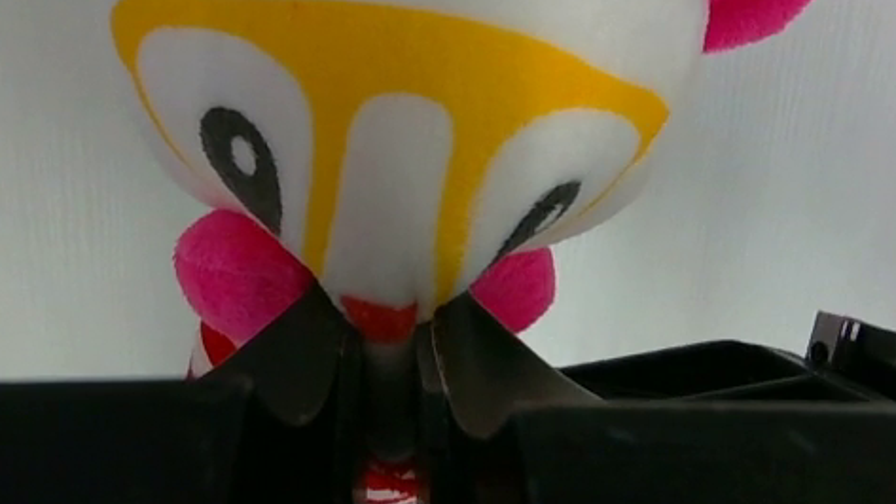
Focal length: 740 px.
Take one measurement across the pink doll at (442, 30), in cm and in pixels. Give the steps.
Physical span ~ 10.7 cm
Endpoints: (120, 52), (804, 7)
Apparent span = sqrt((804 - 120)**2 + (52 - 7)**2) = 685 px
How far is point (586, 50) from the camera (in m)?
0.09
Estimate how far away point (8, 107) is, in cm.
29.3
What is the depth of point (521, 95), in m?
0.09
